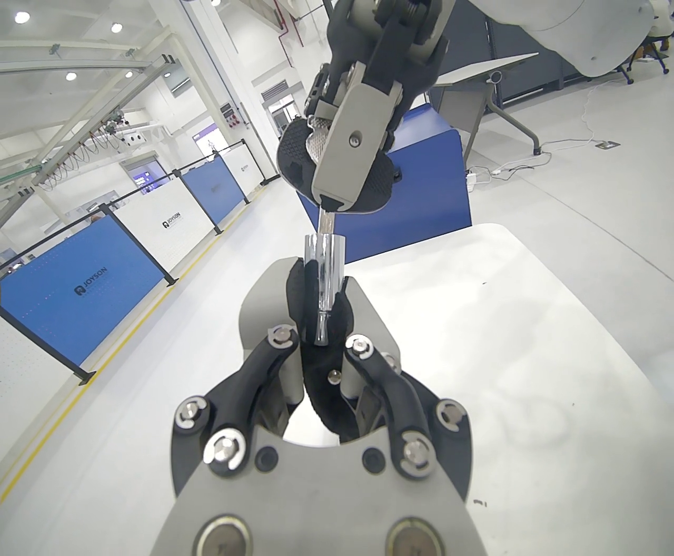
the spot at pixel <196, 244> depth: 4.0m.
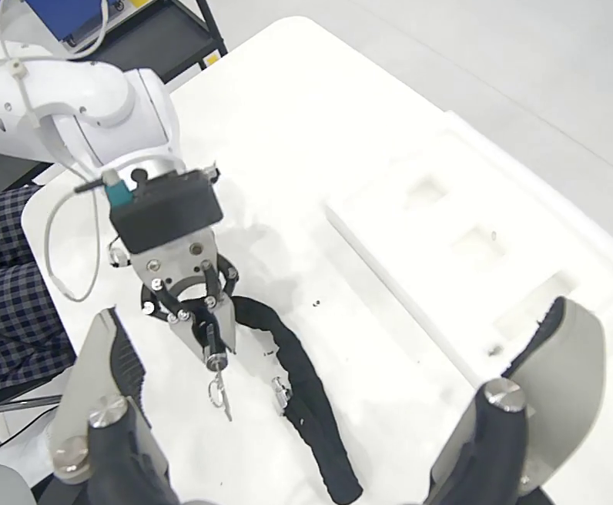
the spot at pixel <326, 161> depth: 0.5m.
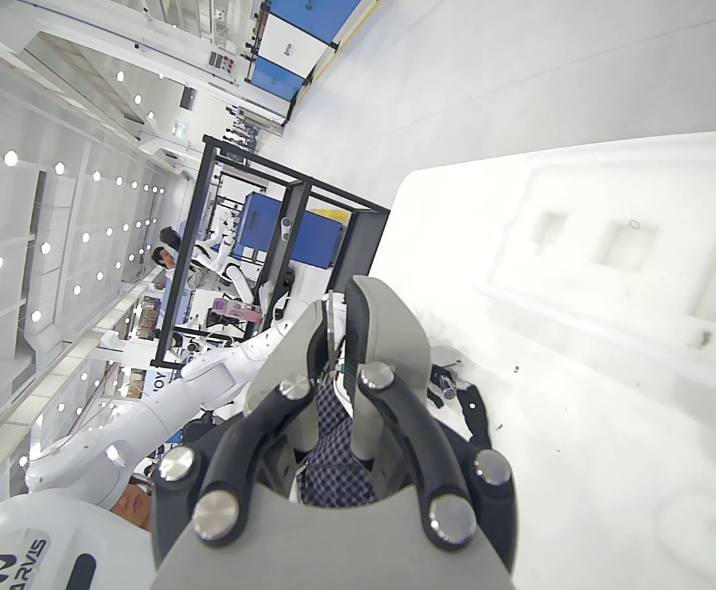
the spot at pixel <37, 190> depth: 3.8m.
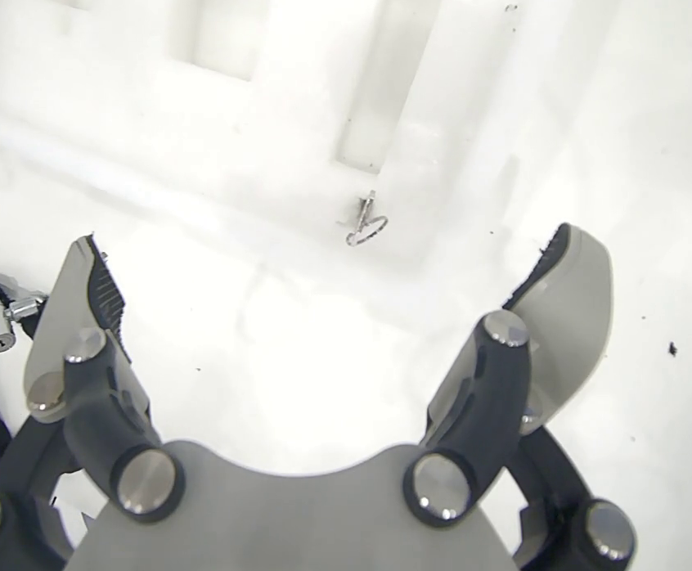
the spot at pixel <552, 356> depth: 0.1m.
